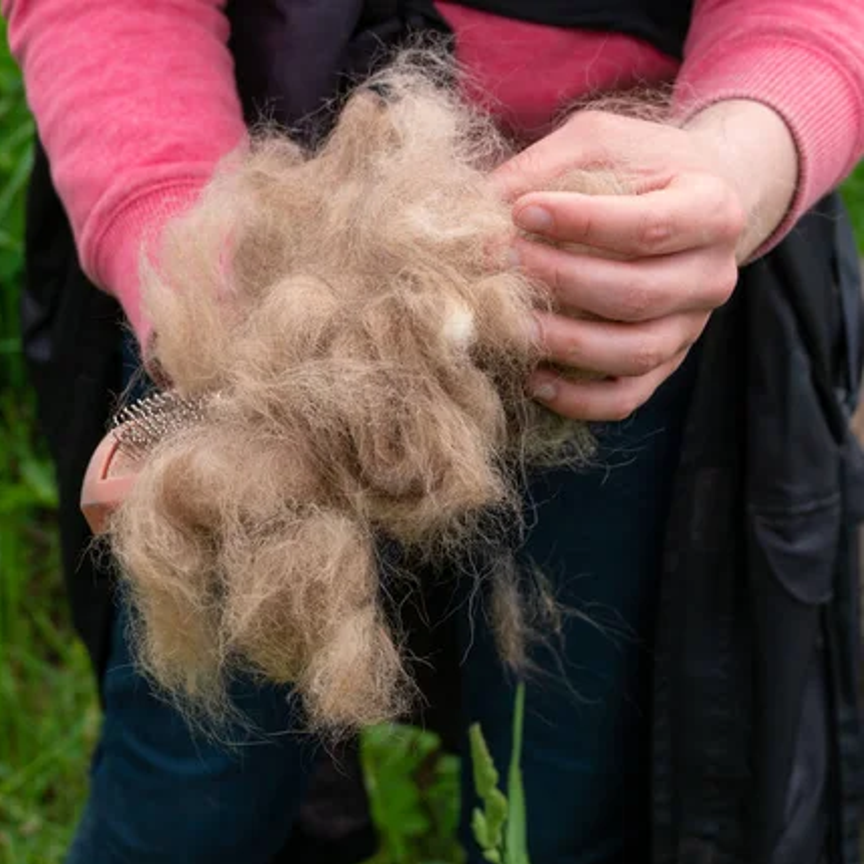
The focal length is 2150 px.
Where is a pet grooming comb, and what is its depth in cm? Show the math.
Location: (131, 450)
Endpoints: (83, 512), (176, 395)
Size in the image = √((176 − 83)² + (512 − 395)²) = 149 px
True size ≈ 5.2 cm
Distance from the camera = focal length × true size / size in the image = 2150 × 5.2 / 149 = 75.0 cm
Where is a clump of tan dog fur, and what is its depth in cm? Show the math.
Location: (333, 405)
Endpoints: (224, 713), (423, 61)
Size in the image = √((423 − 224)² + (713 − 61)²) = 682 px
True size ≈ 22.3 cm
Distance from the camera = focal length × true size / size in the image = 2150 × 22.3 / 682 = 70.3 cm
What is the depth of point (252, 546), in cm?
69.0
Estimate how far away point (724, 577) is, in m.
0.895
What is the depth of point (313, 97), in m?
0.836
